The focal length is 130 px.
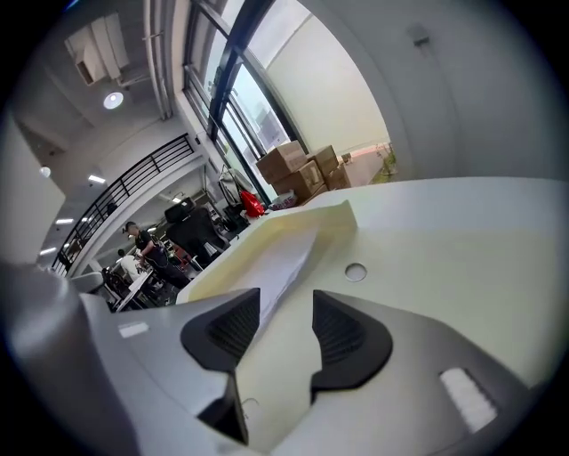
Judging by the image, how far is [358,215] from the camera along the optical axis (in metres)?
0.245

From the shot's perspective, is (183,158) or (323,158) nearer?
(323,158)

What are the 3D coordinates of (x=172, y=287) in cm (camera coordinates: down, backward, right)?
(161.4, -269.3, -300.5)

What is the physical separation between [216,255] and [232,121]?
7.433ft

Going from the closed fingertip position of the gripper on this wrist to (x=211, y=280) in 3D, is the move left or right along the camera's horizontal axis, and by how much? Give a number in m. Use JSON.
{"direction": "left", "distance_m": 0.142}

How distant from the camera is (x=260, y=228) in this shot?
29.7 cm

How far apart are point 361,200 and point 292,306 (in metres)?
0.266

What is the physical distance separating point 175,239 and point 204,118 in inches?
138.97

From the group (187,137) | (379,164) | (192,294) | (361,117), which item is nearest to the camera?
(192,294)

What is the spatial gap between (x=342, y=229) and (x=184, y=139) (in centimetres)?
555.9

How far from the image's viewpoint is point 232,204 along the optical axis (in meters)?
2.663

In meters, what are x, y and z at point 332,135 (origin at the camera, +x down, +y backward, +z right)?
(-0.829, -1.070, 0.426)

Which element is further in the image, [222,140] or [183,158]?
[183,158]

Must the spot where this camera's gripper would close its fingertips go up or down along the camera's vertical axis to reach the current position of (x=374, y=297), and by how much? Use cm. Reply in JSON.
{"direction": "down", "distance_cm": 2.1}

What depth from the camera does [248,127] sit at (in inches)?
68.17

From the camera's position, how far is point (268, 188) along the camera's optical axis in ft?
8.625

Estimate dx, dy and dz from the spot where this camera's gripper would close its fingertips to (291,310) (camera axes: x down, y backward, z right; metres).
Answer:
(0.053, -0.045, 0.012)

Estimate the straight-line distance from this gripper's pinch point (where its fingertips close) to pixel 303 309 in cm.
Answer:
6.7

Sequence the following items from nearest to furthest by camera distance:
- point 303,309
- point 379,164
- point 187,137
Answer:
point 303,309
point 379,164
point 187,137

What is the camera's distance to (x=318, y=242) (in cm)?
23.6

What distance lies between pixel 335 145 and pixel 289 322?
4.568ft

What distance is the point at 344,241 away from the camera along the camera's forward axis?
8.13 inches

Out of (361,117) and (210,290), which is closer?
(210,290)

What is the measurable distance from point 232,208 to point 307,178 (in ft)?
8.400

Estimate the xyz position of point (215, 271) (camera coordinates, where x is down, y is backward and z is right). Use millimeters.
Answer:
(91, -241, -142)

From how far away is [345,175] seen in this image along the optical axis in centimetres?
102.4

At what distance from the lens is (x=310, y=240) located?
24.6 cm
